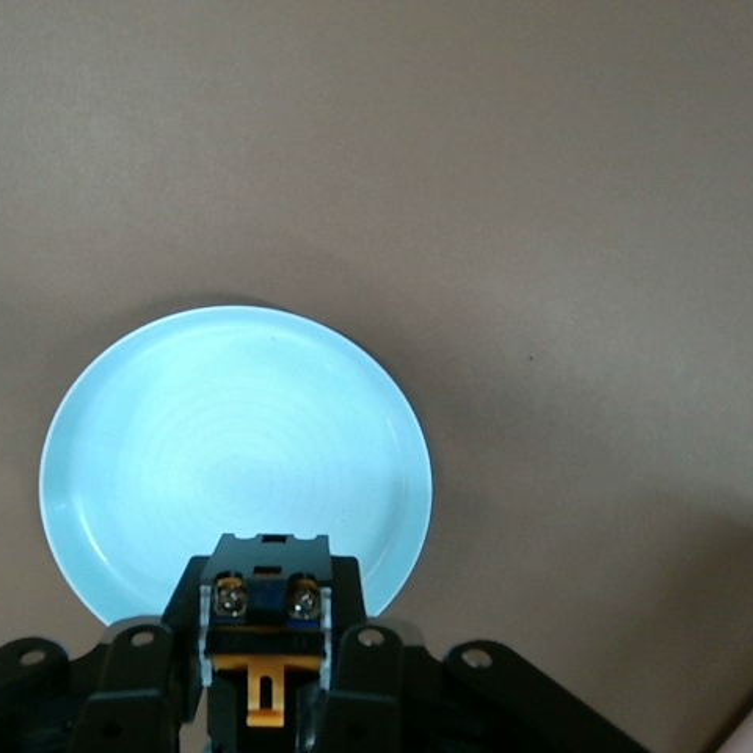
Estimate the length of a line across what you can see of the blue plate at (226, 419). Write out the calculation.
Physical size: about 18.3 cm
Opposite edges: (42, 467), (427, 456)
Size in the image = sqrt((427 - 42)^2 + (467 - 456)^2) = 385 px
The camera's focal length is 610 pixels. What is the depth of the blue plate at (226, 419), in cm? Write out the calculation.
Depth = focal length * physical size / size in the image = 610 * 18.3 / 385 = 29.0 cm
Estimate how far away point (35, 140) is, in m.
0.267
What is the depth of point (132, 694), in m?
0.094
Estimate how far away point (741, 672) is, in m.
0.347
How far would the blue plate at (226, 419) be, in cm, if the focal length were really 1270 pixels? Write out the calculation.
Depth = focal length * physical size / size in the image = 1270 * 18.3 / 385 = 60.4 cm
